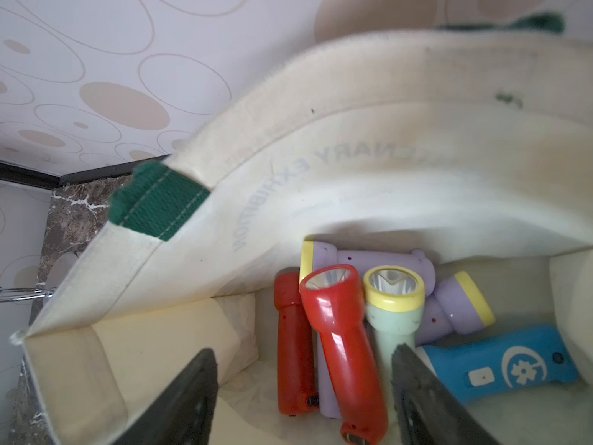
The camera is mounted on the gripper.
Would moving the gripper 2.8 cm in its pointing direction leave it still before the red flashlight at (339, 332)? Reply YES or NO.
YES
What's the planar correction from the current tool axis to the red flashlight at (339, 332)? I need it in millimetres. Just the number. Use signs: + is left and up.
(-24, -61)
